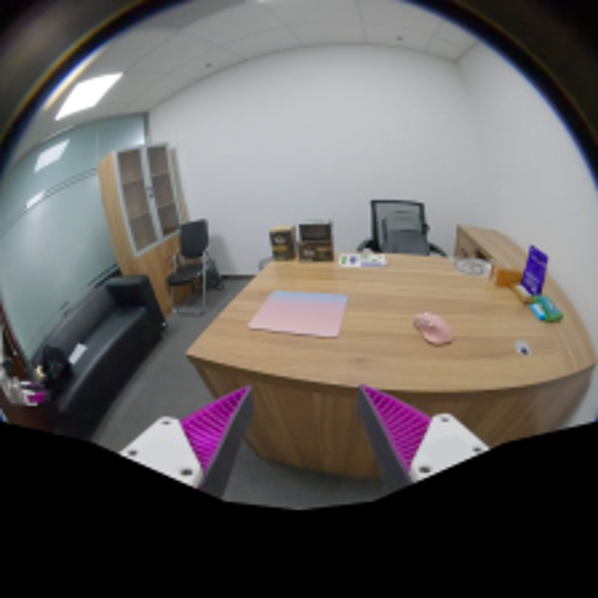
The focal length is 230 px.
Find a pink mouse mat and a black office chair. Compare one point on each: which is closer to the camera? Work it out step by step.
Pink mouse mat: pixel (300, 316), depth ~ 67.7 cm
Black office chair: pixel (399, 228), depth ~ 146.0 cm
Comparison: 67.7 < 146.0
Closer: pink mouse mat
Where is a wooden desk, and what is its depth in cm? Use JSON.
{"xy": [348, 351], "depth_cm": 53.3}
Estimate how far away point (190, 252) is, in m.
2.289
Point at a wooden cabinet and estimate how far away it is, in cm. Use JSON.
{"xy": [148, 201], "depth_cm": 182.4}
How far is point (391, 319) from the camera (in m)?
0.613
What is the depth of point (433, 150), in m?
1.446
